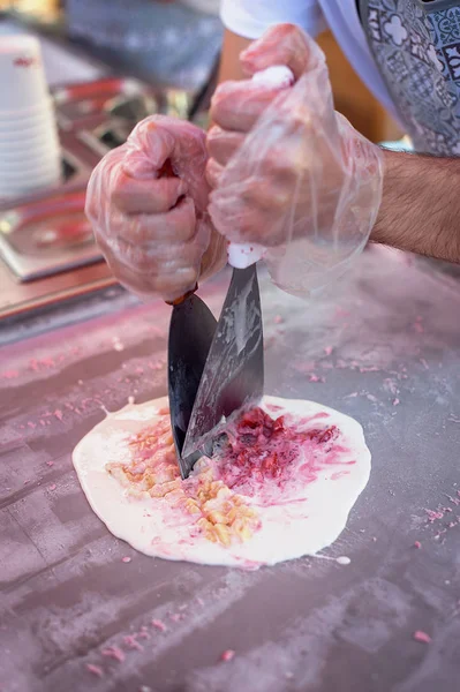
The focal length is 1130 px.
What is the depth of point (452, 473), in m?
0.641
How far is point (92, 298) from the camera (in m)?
0.795
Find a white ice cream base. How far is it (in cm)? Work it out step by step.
Location: (278, 521)
Edge pixels: (82, 487), (354, 501)
Apparent size = √((354 - 82)² + (501 - 487)²) = 272 px
True size ≈ 15.0 cm
Depth = focal length · true size / apparent size = 1130 · 15.0 / 272 = 62.3 cm
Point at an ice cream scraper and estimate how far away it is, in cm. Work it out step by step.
Location: (233, 339)
Edge pixels: (188, 474), (288, 69)
Apparent size = √((288 - 188)² + (474 - 69)²) = 417 px
True size ≈ 23.7 cm
Depth = focal length · true size / apparent size = 1130 · 23.7 / 417 = 64.2 cm
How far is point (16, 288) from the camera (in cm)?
79.4
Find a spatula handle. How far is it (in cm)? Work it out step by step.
Location: (255, 249)
Edge pixels: (241, 268), (276, 65)
Apparent size = √((276 - 241)² + (268 - 65)²) = 206 px
True size ≈ 10.9 cm
Depth = focal length · true size / apparent size = 1130 · 10.9 / 206 = 59.8 cm
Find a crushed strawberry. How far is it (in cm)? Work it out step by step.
Location: (268, 446)
Edge pixels: (227, 459), (336, 427)
Apparent size = √((336 - 227)² + (459 - 427)²) = 114 px
True size ≈ 6.6 cm
Depth = focal length · true size / apparent size = 1130 · 6.6 / 114 = 65.4 cm
